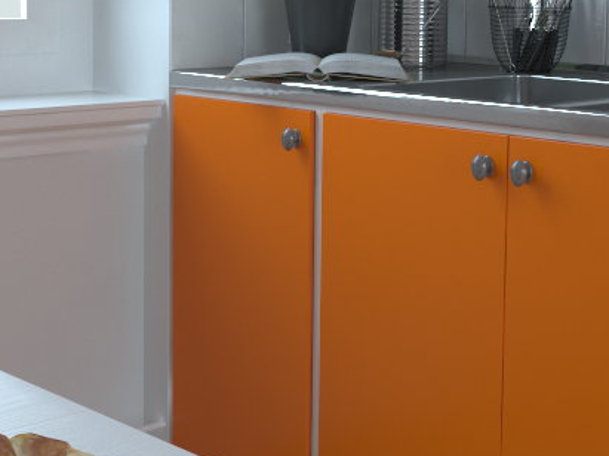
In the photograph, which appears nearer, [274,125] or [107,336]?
[274,125]

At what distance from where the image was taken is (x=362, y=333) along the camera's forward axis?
88.9 inches

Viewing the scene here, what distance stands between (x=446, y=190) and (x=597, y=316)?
327 millimetres

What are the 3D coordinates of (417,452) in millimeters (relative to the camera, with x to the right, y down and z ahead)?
(186, 364, 2196)

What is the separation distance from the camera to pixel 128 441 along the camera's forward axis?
817mm

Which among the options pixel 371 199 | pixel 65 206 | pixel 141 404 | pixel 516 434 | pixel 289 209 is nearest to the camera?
pixel 516 434

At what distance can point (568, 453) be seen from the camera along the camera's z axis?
6.44 feet

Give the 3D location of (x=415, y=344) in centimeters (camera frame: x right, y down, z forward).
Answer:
(18, 19, 217)

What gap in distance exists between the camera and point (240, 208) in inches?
96.8

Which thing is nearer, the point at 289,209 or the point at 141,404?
the point at 289,209

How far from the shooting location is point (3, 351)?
2.53 m

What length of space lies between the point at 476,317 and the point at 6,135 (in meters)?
0.94

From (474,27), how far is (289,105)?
2.24 feet

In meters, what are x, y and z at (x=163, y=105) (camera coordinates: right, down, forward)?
(-0.28, -0.24, 2.60)

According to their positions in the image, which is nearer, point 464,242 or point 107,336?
point 464,242

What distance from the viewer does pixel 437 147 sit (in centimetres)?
208

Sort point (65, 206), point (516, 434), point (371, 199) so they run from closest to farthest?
point (516, 434), point (371, 199), point (65, 206)

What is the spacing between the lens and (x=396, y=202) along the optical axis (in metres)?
2.16

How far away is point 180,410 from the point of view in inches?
105

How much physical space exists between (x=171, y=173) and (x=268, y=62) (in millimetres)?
394

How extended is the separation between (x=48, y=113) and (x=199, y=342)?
54 cm

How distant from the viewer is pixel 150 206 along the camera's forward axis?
8.77 feet

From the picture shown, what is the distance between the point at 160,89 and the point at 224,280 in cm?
40
